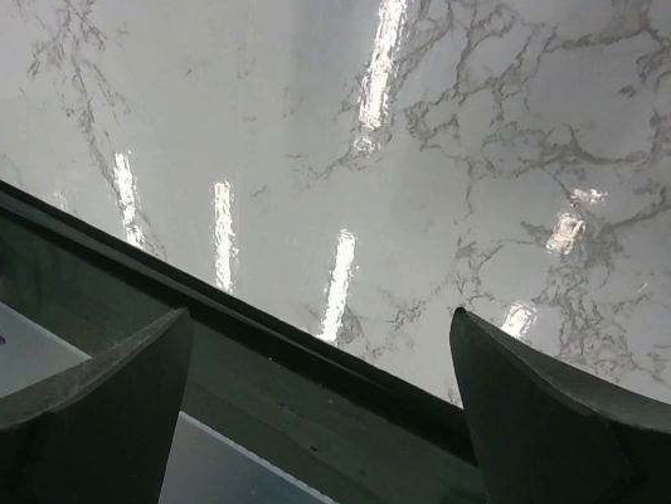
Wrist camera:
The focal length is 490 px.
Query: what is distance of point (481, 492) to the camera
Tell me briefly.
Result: I'd estimate 27.7 centimetres.
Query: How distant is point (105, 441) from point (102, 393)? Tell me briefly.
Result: 0.9 centimetres or so.
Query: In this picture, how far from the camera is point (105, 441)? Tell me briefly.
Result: It's about 9.0 centimetres away.
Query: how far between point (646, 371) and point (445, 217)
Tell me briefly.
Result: That's roughly 9.9 centimetres.
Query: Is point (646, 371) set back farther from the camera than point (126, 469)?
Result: yes
